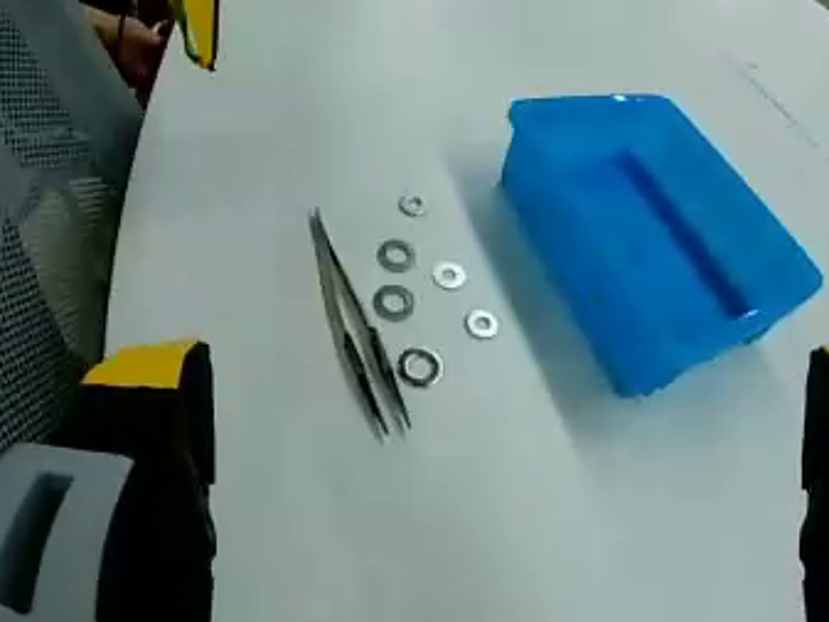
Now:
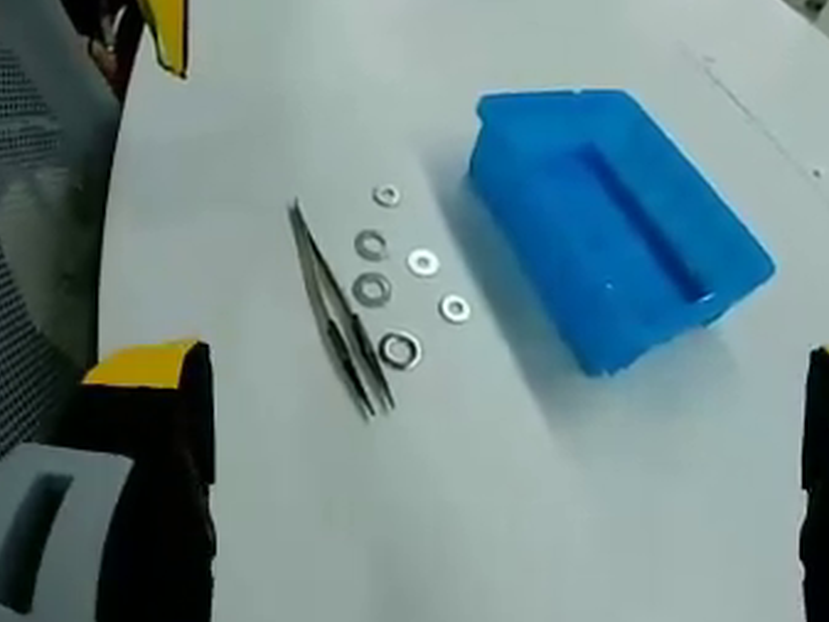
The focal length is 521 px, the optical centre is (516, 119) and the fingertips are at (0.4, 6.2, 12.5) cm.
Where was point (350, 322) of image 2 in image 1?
[367, 336]
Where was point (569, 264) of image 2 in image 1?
[604, 277]
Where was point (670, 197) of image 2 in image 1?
[711, 207]
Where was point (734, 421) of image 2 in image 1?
[776, 445]
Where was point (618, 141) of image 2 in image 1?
[657, 148]
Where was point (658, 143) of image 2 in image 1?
[700, 151]
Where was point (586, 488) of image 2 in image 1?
[614, 510]
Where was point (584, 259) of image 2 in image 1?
[621, 272]
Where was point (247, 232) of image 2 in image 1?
[268, 239]
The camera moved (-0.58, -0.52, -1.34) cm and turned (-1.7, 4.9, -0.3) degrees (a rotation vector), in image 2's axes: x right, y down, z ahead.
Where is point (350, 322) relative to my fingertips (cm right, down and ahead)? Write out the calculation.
Same point in image 1: (367, 336)
Lens distortion: too large to triangulate
Estimated depth ≈ 22.1 cm
Right of the camera ≈ -7.8 cm
Down from the camera ≈ 9.5 cm
Offset = (right, down, depth) − fingertips = (-7.8, 9.5, 22.1) − (0.4, 6.2, 12.5) = (-8.2, 3.3, 9.6) cm
Would the fingertips close on that exact spot? no
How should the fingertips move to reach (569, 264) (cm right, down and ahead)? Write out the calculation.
Same point in image 1: (604, 277)
Lens distortion: too large to triangulate
Estimated depth ≈ 24.3 cm
Right of the camera ≈ 2.5 cm
Down from the camera ≈ 7.0 cm
Offset = (right, down, depth) − fingertips = (2.5, 7.0, 24.3) − (0.4, 6.2, 12.5) = (2.1, 0.8, 11.8) cm
Would the fingertips close on that exact spot? no
